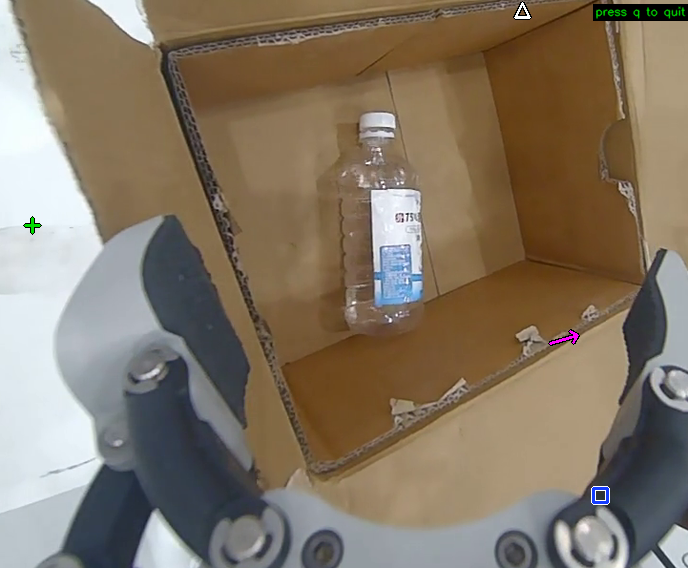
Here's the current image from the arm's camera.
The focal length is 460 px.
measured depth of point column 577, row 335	31.4 centimeters
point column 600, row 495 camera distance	6.5 centimeters
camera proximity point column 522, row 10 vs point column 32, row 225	point column 522, row 10
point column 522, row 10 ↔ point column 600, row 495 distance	31.9 centimeters
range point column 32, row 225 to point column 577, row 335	39.4 centimeters
